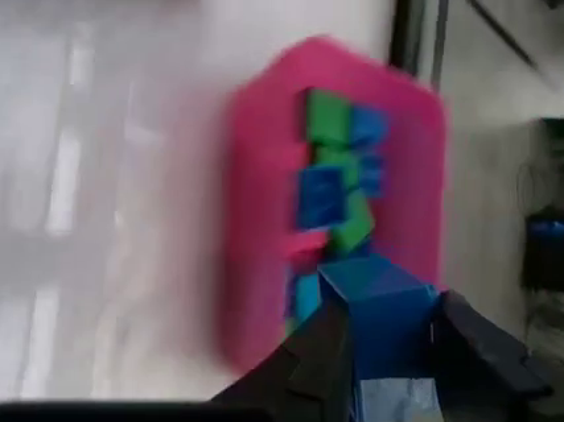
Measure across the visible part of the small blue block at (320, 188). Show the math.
Physical size ≈ 3.2 cm
Endpoints: (320, 166), (320, 228)
Size in pixels = 228 − 166 = 62 px
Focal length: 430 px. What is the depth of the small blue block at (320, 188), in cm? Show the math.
Depth = focal length × physical size / size in pixels = 430 × 3.2 / 62 = 22.2 cm
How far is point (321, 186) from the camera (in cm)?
22.2
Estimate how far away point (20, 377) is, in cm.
17.7
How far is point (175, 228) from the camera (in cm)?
22.1
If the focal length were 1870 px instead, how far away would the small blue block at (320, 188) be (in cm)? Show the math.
Depth = focal length × physical size / size in pixels = 1870 × 3.2 / 62 = 96.5 cm
